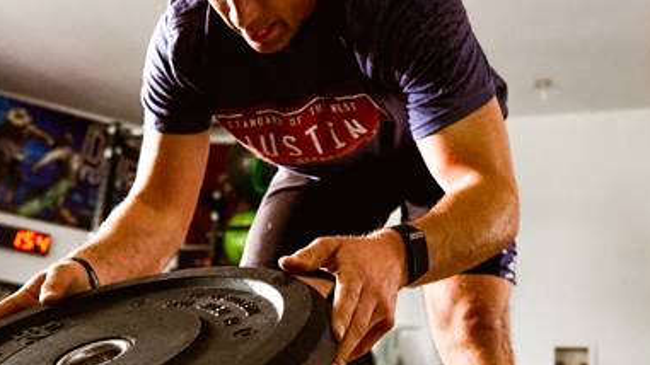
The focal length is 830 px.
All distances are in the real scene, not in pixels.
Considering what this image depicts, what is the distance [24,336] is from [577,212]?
4.85 metres

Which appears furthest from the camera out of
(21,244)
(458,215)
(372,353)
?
(21,244)

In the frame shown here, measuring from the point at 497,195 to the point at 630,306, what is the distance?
439 centimetres

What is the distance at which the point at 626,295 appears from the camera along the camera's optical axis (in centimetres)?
513

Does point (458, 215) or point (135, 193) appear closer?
point (458, 215)

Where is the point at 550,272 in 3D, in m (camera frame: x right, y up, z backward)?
(1.47, -0.59, -5.39)

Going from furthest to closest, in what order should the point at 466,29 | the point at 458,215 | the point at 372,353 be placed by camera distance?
the point at 372,353 > the point at 466,29 > the point at 458,215

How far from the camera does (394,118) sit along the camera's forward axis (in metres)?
1.45

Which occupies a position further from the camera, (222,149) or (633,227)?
(222,149)

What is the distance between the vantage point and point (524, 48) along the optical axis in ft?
16.4

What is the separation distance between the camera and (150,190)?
1461 mm

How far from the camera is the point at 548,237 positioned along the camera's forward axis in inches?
216

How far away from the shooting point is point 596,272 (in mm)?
5267

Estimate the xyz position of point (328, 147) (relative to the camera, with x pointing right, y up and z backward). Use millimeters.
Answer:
(7, 63, -1499)

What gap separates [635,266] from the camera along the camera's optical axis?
518 centimetres

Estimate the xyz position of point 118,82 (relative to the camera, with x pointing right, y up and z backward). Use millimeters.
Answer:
(-1498, 726, -6111)

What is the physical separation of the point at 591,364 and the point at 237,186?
8.08 ft

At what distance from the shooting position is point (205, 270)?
108cm

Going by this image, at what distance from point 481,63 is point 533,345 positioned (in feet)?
14.1

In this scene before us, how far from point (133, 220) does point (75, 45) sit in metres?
4.51

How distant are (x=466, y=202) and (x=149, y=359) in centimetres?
45

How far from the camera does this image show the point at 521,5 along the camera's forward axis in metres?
4.55

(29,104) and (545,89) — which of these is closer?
(545,89)
